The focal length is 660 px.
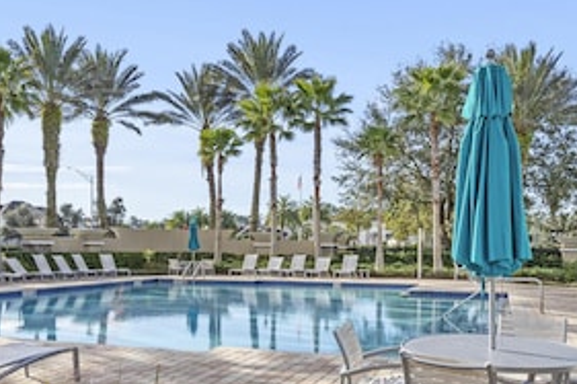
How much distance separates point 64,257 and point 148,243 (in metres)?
6.20

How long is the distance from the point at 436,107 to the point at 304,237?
16491 millimetres

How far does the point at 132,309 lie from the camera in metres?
16.1

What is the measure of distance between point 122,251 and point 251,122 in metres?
8.28

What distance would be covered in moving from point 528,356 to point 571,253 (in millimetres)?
26842

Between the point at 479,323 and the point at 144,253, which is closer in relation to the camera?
the point at 479,323

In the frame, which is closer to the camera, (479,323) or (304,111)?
(479,323)

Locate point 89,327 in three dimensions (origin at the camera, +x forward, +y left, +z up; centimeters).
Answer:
(1280, 403, -273)

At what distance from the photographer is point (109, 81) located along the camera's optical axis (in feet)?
101

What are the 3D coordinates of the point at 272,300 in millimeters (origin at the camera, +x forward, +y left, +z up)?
(18076, 483, -3056)

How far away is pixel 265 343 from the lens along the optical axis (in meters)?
11.1

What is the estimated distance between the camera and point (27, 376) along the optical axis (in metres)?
6.24

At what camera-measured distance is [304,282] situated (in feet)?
75.2

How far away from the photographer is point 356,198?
3441 centimetres

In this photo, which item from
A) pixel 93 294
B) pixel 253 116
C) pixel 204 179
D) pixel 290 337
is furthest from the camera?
pixel 204 179

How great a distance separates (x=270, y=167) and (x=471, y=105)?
2438 cm

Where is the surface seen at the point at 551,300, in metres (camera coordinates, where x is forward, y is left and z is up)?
(16.33, -6.45, -2.72)

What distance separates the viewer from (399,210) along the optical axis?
31.4 m

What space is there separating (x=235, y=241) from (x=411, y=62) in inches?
506

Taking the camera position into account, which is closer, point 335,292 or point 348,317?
point 348,317

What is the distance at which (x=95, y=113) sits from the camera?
31201mm

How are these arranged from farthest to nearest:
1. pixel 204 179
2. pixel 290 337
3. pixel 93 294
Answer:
1. pixel 204 179
2. pixel 93 294
3. pixel 290 337

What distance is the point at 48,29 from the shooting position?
93.6 ft
